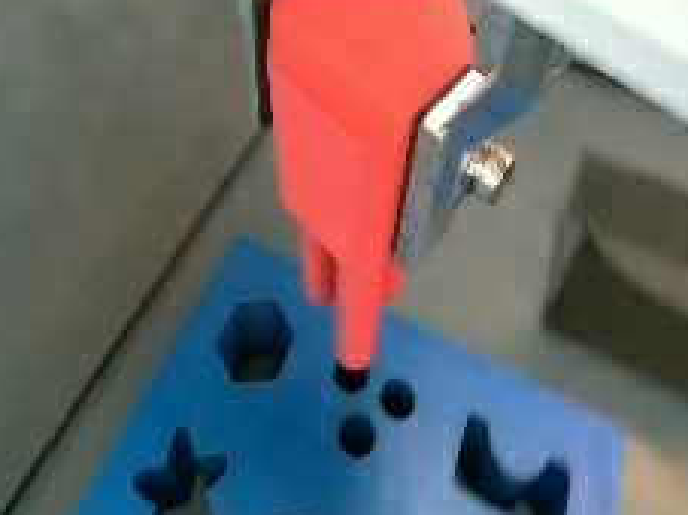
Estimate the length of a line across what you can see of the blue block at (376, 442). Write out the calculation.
Real span ≈ 25.0 cm
Edge pixels: (119, 442), (622, 442)
Span in the image = 622 - 119 = 503 px
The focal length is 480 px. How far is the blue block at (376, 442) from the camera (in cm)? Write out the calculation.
Distance from the camera = focal length · real span / span in the image = 480 · 25.0 / 503 = 23.9 cm
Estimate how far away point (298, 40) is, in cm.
12.5
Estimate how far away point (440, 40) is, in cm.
12.6
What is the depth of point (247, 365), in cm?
30.3
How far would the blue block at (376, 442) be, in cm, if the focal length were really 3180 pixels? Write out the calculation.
Distance from the camera = focal length · real span / span in the image = 3180 · 25.0 / 503 = 158.1 cm
